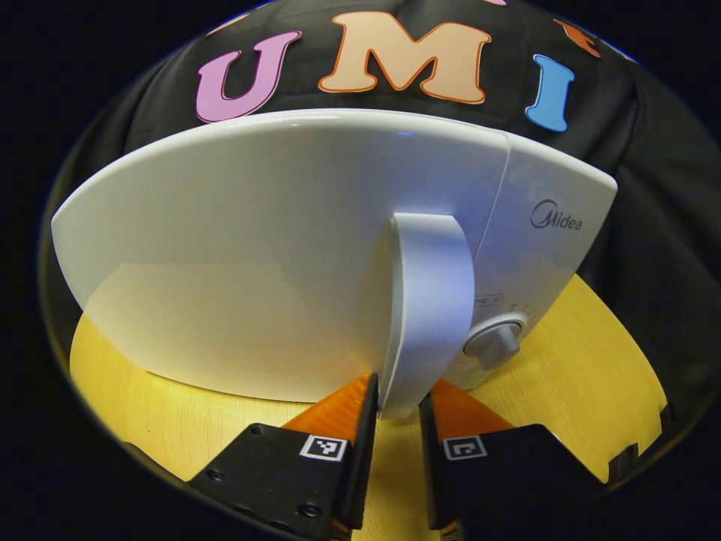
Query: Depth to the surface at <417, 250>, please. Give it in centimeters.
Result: Approximately 6.1 cm.
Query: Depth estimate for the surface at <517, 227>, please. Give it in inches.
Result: Approximately 2.8 in.
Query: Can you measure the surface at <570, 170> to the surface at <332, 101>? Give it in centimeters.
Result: Approximately 47.9 cm.
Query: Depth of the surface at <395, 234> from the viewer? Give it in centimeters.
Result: Approximately 6.7 cm.
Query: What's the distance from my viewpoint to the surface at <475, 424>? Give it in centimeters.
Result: Approximately 7.2 cm.
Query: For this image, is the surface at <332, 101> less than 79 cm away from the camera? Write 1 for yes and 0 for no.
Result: 1
